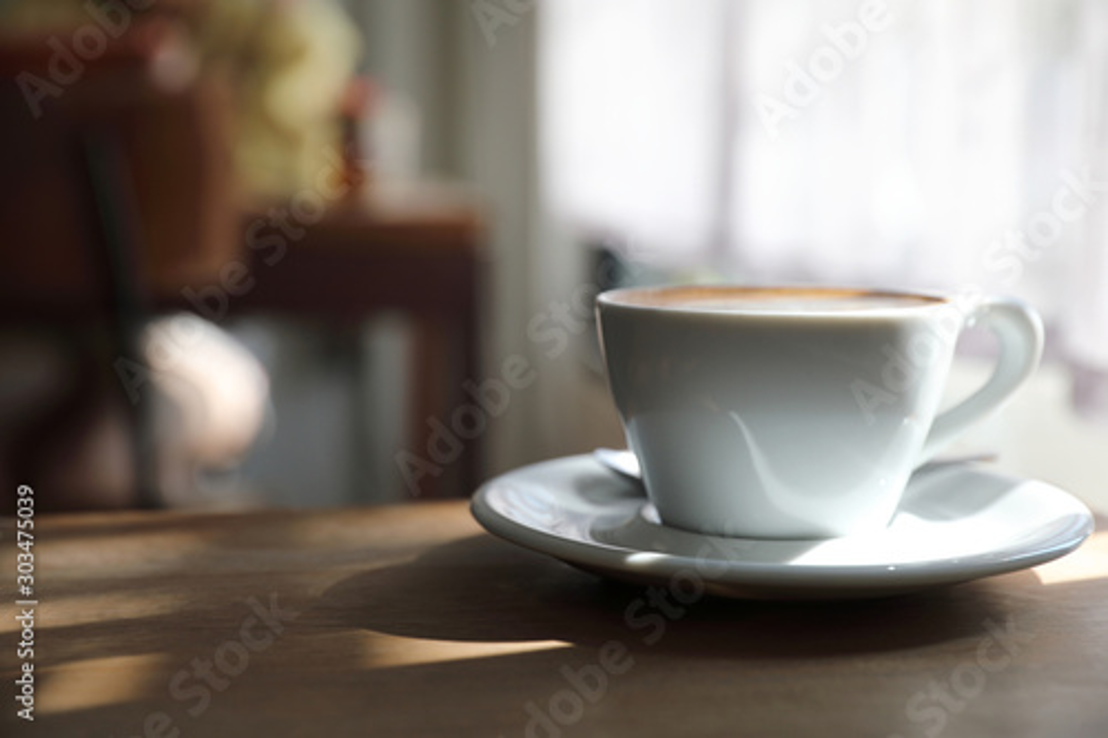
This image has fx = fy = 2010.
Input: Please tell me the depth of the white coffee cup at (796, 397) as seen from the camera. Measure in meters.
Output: Looking through the camera, the white coffee cup at (796, 397) is about 0.477m away.
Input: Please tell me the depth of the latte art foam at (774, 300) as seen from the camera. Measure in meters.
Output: Looking through the camera, the latte art foam at (774, 300) is about 0.556m away.
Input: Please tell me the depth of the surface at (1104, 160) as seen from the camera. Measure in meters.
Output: Looking through the camera, the surface at (1104, 160) is about 0.828m away.
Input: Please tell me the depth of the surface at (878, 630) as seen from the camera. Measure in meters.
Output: Looking through the camera, the surface at (878, 630) is about 0.452m away.
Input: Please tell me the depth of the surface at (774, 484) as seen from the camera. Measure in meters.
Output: Looking through the camera, the surface at (774, 484) is about 0.488m away.
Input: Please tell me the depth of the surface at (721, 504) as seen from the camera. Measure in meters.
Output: Looking through the camera, the surface at (721, 504) is about 0.495m away.
